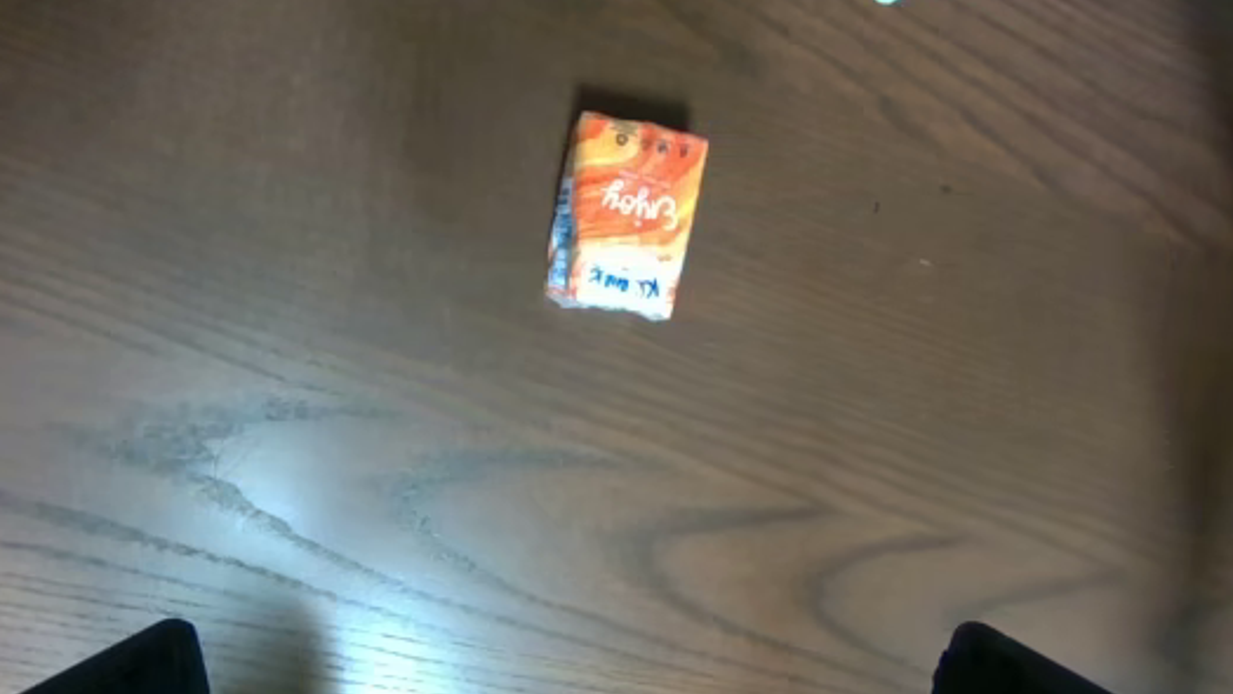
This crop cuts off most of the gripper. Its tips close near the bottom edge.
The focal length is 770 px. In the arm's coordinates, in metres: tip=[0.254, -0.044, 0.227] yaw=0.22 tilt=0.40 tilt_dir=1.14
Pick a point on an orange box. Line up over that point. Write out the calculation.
Orange box: pixel (634, 172)
Spot straight below the gripper: (425, 393)
Gap right in the picture ≈ 0.079 m
Gap up in the picture ≈ 0.090 m
Picture right, in the arm's axes = (cos(yaw), sin(yaw)) = (cos(0.22), sin(0.22)) = (0.976, 0.218)
Picture up, in the arm's axes = (-sin(yaw), cos(yaw)) = (-0.218, 0.976)
Move = gap right × picture right + gap up × picture up = 0.079 × (0.976, 0.218) + 0.090 × (-0.218, 0.976) = (0.057, 0.105) m
Target = tip + move = (0.254, -0.044) + (0.057, 0.105) = (0.311, 0.061) m
Length of the move = √(0.057² + 0.105²) = 0.119 m
Lined up before the move (within 0.02 m)? 0.119 ≥ 0.02, so no
